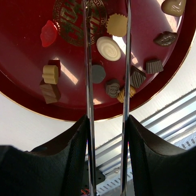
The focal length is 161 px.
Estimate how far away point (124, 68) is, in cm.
24.6
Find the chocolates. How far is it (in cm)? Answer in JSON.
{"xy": [109, 48], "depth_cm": 21.7}
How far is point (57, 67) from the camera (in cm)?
22.9
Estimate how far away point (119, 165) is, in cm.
35.4
